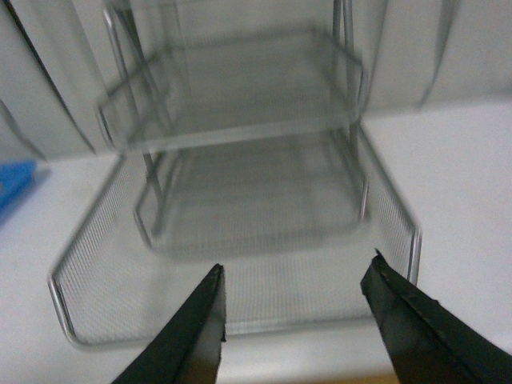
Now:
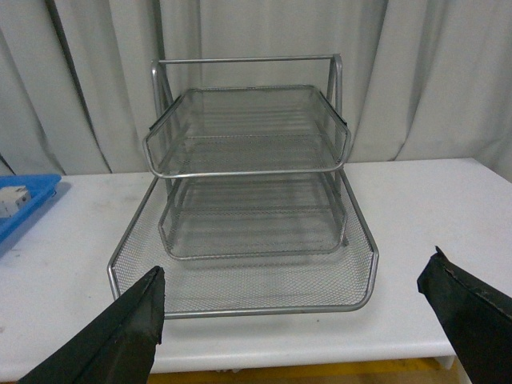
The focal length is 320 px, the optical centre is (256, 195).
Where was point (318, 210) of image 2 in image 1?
[331, 178]
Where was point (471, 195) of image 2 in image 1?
out of view
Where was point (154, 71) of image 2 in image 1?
[109, 22]
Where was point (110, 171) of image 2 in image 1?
[94, 152]
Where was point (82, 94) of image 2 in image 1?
[42, 63]
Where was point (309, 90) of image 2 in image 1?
[310, 31]
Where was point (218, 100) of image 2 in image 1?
[202, 55]
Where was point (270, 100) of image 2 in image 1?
[265, 48]
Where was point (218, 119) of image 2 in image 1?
[205, 79]
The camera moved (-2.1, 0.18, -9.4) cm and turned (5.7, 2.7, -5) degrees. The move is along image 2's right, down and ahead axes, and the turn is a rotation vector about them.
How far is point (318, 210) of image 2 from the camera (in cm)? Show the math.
In image 1: (331, 178)
Lens distortion: small
With the camera's turn undone = (331, 178) rotated by (-5.7, -2.7, 5) degrees = (315, 216)
Shift in y = 216 − 210 = 6 px, too small to triangulate
Depth by eye ≈ 59.4 cm
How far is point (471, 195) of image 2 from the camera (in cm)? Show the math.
In image 1: out of view, so can't triangulate
Depth by eye ≈ 62.5 cm
